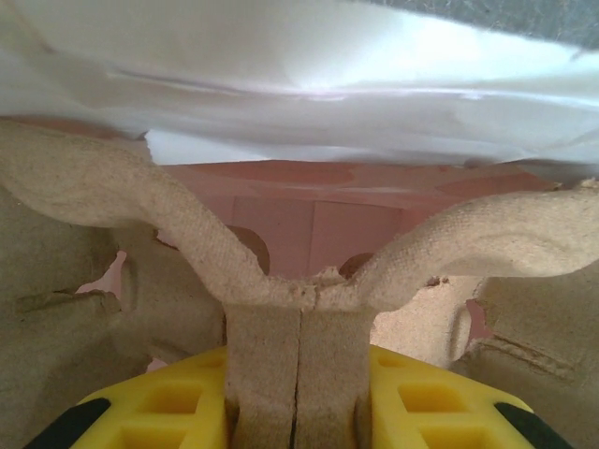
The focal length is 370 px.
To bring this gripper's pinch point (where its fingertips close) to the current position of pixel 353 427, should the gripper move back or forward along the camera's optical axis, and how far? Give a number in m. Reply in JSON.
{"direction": "back", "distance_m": 0.029}

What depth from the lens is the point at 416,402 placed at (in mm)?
71

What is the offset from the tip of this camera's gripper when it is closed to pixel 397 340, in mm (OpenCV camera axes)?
(31, 1, 20)

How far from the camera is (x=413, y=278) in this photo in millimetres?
61

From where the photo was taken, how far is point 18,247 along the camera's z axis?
8.8cm

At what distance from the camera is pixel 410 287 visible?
0.062 meters

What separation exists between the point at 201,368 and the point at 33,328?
0.050 meters

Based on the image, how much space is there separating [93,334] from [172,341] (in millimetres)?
23

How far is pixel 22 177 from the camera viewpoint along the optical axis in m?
0.068

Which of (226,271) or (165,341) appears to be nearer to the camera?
(226,271)

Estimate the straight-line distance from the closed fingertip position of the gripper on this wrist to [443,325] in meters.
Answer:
0.053

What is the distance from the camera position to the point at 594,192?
0.228 ft

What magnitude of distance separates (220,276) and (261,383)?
0.020 m

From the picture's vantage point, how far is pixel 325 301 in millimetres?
62

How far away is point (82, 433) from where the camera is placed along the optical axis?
0.055 metres

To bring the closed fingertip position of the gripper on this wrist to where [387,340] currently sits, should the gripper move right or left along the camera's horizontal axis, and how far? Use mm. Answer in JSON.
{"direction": "right", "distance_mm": 27}

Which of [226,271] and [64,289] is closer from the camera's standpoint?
[226,271]

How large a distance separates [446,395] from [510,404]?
11 millimetres

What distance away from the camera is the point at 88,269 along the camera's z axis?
10.5cm

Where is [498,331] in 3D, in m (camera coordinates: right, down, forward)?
(0.068, 0.035, 0.122)

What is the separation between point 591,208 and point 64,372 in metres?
0.126

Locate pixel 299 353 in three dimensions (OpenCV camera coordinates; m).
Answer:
(0.001, 0.022, 0.065)

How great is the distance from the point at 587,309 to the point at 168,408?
114 mm

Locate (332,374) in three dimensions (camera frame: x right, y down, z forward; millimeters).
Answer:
(7, 26, 64)

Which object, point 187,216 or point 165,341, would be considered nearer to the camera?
point 187,216
